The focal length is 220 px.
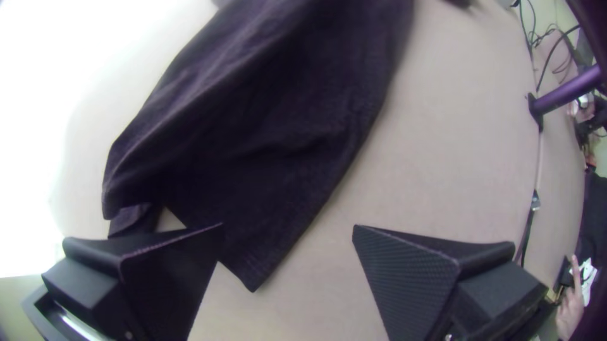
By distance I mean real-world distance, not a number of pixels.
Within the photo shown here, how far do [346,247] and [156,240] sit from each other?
0.524 ft

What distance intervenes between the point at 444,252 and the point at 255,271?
0.171m

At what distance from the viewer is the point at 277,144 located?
0.194m

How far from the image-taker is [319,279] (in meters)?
0.180

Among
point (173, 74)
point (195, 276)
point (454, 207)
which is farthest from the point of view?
point (173, 74)

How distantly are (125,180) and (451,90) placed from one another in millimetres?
348

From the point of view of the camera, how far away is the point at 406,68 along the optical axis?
0.192 meters

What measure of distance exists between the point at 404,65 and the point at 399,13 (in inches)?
3.77

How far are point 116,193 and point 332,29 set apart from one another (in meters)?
0.276

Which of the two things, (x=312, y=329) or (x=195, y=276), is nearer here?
(x=195, y=276)

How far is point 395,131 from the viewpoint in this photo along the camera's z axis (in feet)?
0.613

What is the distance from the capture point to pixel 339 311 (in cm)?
17.4

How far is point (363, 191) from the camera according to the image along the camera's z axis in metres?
0.184

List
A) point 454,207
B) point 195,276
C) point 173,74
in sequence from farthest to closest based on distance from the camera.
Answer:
point 173,74, point 454,207, point 195,276

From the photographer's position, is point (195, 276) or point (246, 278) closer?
point (195, 276)

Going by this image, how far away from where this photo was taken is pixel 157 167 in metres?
0.170

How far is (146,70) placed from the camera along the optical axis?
9.08 inches

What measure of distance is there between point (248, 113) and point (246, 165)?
4.8 cm

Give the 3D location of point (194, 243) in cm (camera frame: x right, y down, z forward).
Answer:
(-3.6, 2.6, 7.5)

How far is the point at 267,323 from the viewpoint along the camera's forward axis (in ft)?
0.587

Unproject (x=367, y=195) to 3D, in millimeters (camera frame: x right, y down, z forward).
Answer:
(70, 18, 184)

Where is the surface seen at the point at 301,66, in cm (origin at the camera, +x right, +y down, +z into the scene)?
(1.4, -10.7, 19.7)
